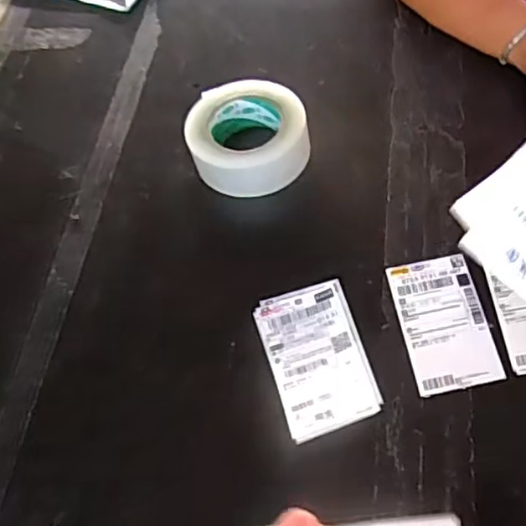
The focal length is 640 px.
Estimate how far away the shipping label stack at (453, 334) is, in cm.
61.4
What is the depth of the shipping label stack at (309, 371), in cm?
59.4
